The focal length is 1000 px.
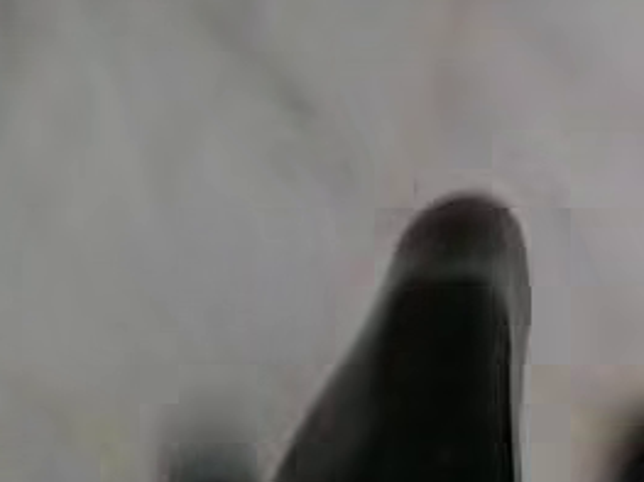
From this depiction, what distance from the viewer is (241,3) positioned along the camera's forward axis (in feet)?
2.68

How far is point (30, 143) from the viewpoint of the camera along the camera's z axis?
2.814ft

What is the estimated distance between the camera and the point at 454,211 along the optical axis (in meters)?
0.09

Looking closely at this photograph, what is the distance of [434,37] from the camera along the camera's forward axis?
759 millimetres

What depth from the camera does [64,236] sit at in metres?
0.83

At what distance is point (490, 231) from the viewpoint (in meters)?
0.09

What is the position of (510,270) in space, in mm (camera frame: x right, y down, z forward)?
(16, 3, 84)

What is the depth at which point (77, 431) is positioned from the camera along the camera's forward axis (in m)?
0.77

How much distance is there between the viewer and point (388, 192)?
731 mm

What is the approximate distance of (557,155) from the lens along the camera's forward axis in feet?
2.26

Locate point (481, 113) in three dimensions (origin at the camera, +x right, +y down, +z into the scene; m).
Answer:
(0.119, -0.094, 0.724)
